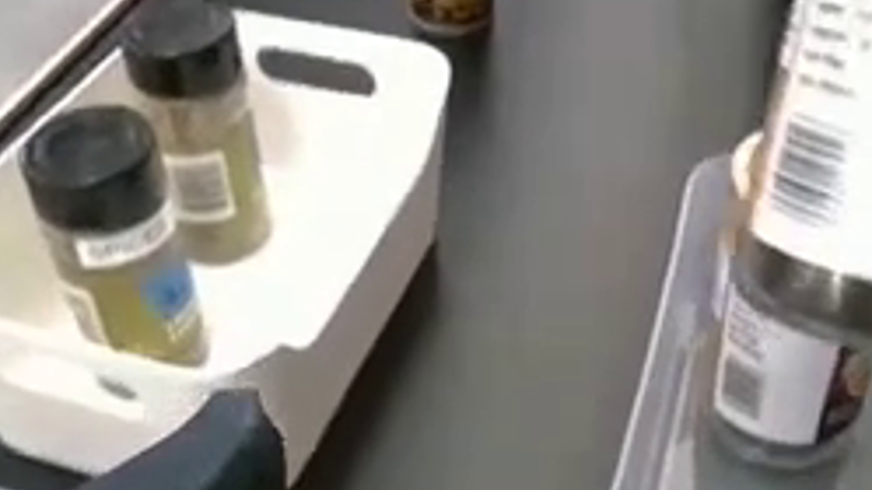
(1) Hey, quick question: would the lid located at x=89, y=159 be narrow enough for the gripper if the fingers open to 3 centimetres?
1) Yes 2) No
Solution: 2
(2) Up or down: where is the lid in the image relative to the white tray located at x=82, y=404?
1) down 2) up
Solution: 2
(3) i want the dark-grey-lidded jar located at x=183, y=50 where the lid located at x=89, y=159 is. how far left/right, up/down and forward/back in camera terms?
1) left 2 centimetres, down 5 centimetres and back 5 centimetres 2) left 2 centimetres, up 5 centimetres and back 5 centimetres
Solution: 1
